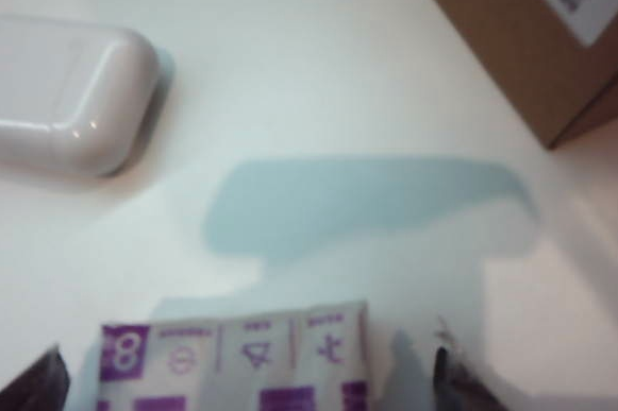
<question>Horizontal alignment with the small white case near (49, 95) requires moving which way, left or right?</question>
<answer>left</answer>
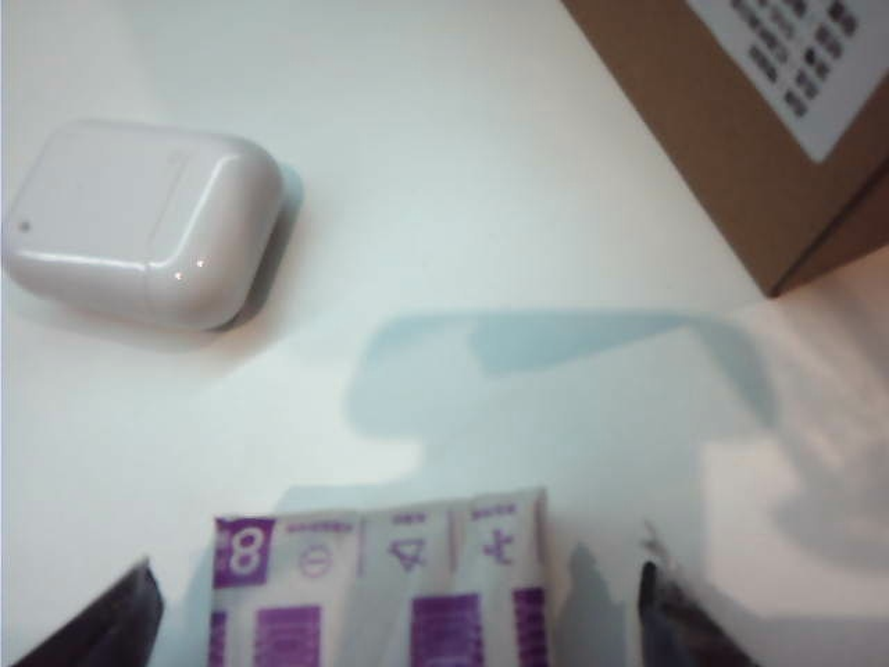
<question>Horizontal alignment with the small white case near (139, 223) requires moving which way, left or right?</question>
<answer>left</answer>
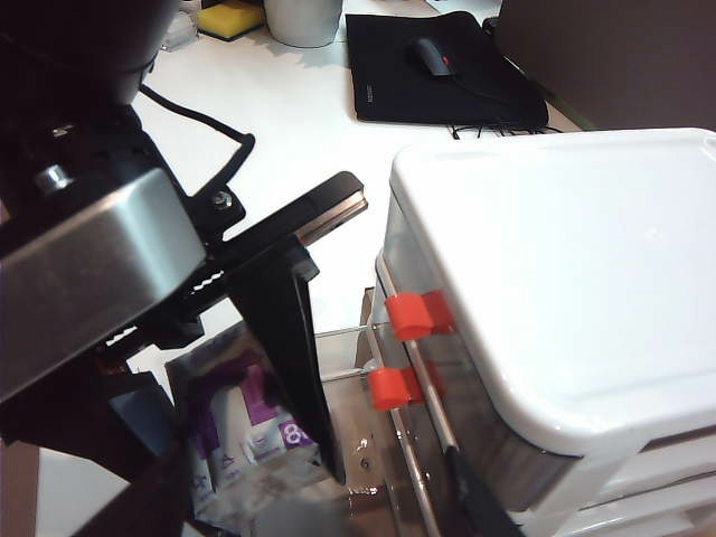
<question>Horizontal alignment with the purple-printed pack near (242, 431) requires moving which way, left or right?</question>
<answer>left</answer>
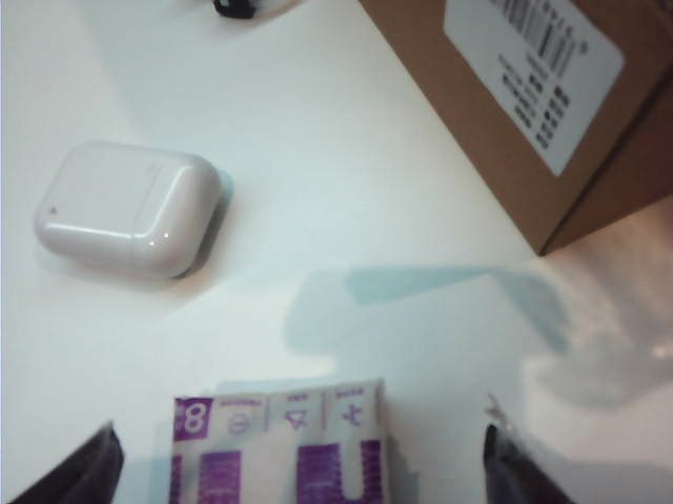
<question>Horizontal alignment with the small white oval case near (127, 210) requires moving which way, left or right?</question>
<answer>left</answer>
